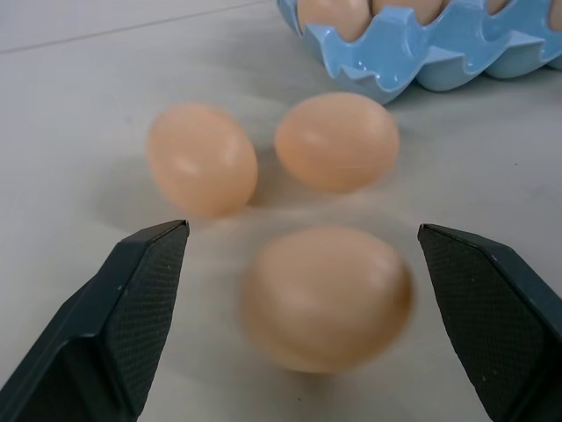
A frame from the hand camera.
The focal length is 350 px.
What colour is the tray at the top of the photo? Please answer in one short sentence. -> The tray is light blue.
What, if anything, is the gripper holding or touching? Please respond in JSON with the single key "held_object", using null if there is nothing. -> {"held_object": null}
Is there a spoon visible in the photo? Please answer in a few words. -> No, there is not.
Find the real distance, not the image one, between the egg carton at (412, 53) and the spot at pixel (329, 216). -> 0.118 metres
